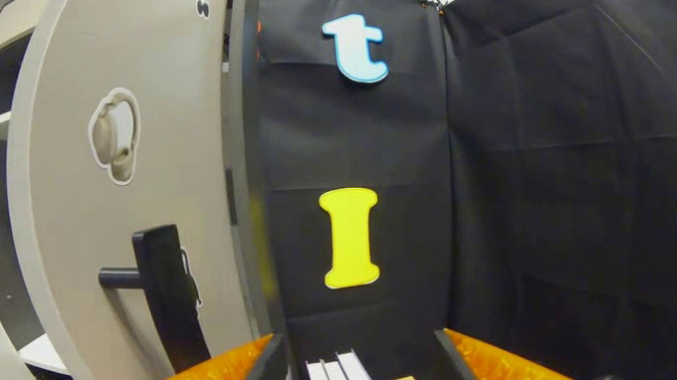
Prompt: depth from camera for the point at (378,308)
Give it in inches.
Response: Around 34.3 inches.

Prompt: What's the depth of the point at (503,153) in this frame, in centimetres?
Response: Around 79.4 centimetres.

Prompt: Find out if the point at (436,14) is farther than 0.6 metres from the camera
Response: Yep.

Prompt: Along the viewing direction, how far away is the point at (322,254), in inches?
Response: Around 31.6 inches.

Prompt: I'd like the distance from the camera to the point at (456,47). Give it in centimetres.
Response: Around 94.7 centimetres.

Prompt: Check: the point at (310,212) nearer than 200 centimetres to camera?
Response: Yep.

